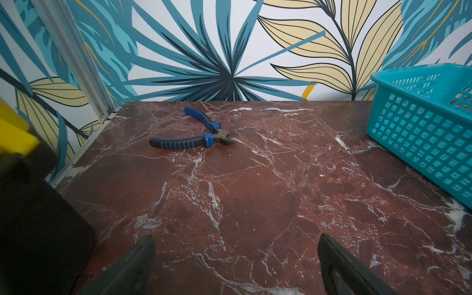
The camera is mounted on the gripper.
**gap between jaw tips and the teal basket seen at (420, 121)?**
319 mm

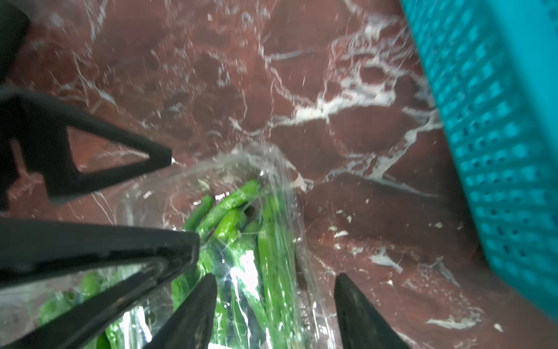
**gap between jaw tips and the teal basket seen at (487, 44)?**
156 mm

